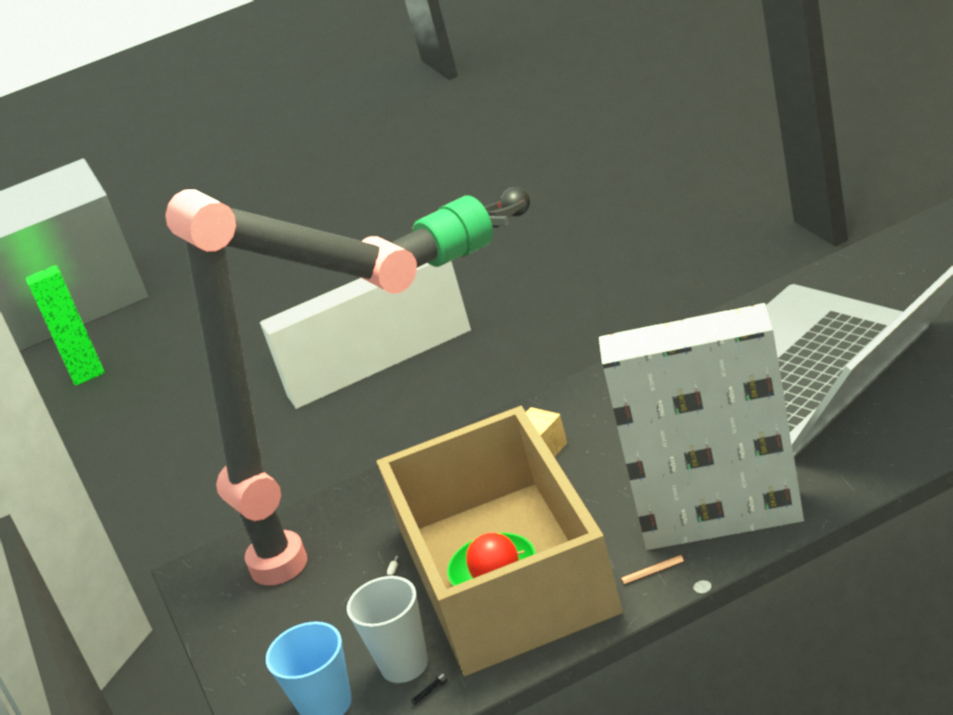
- further back: the bolt at pixel column 430, row 688 or point column 278, row 162: Point column 278, row 162.
- the ball at pixel column 515, row 198 distance from viewpoint: 2.06 m.
- point column 402, row 401 z distance from camera: 3.45 m.
